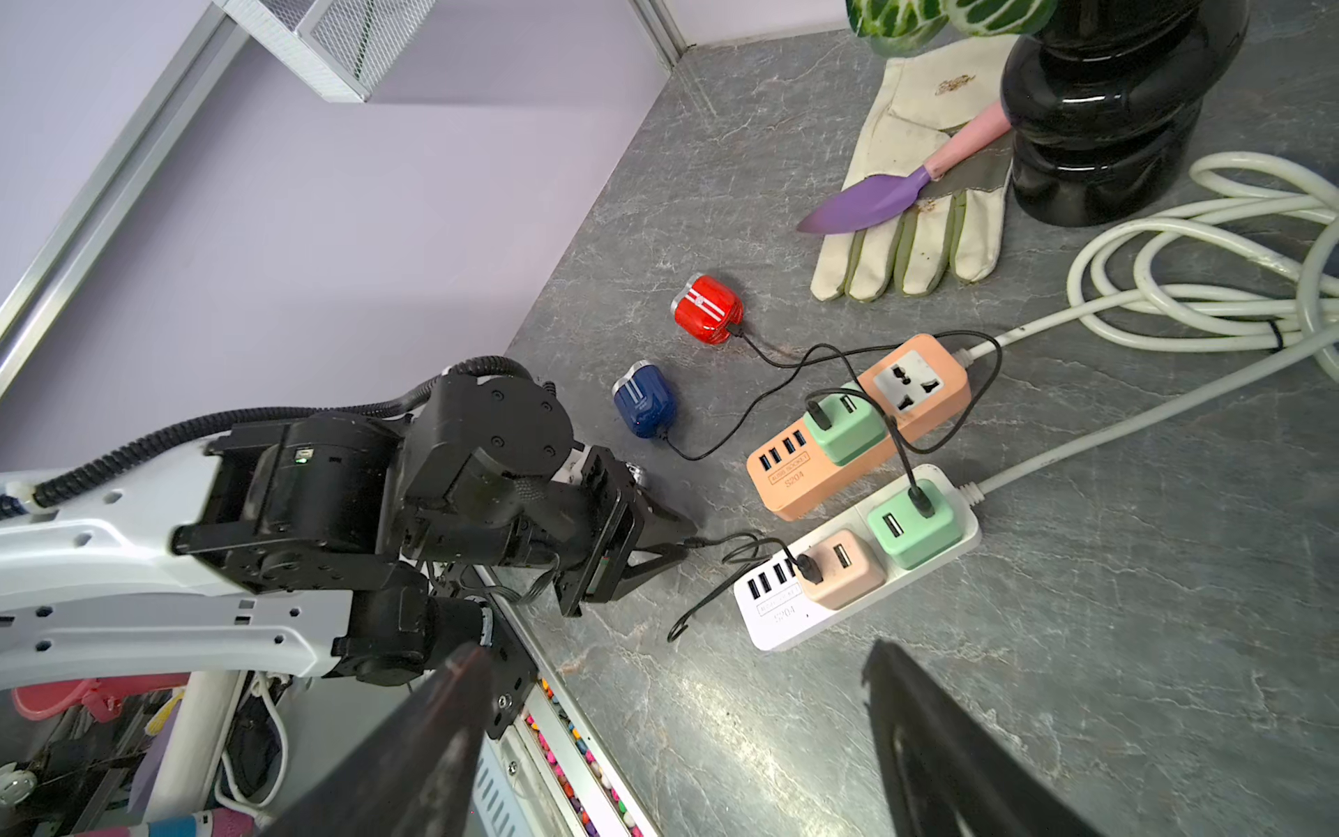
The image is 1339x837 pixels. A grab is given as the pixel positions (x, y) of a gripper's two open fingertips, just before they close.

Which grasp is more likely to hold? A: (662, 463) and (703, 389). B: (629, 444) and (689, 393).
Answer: B

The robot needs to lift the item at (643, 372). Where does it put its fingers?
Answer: [[633, 441], [674, 373]]

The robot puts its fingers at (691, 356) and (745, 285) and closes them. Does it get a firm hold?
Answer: Yes

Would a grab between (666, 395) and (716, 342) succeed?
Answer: No

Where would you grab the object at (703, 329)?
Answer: [[692, 352], [743, 290]]

